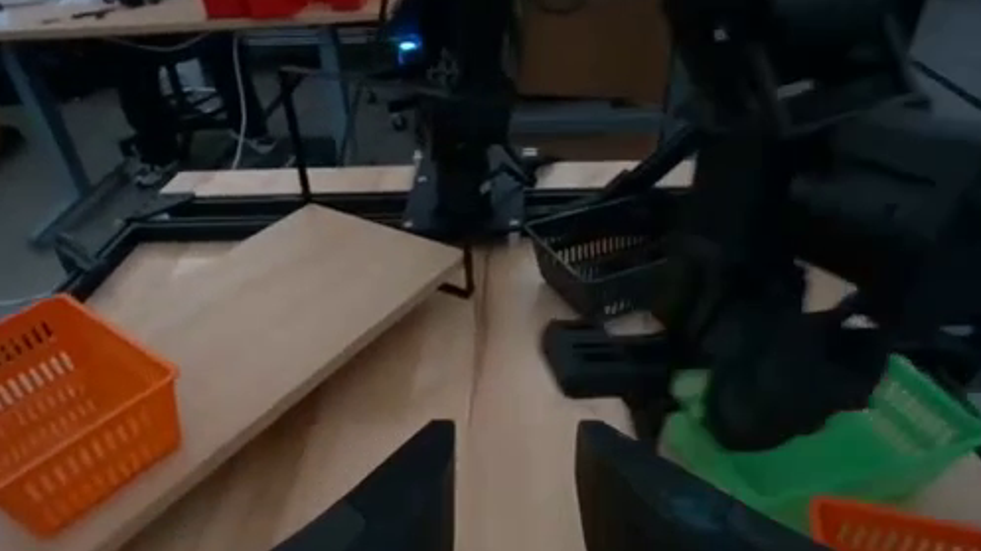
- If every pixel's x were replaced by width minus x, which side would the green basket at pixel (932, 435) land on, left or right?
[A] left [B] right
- [A] left
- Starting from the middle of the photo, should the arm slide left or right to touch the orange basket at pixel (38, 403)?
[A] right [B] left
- [B] left
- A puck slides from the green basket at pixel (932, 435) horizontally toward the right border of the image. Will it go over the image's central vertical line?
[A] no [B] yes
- [A] no
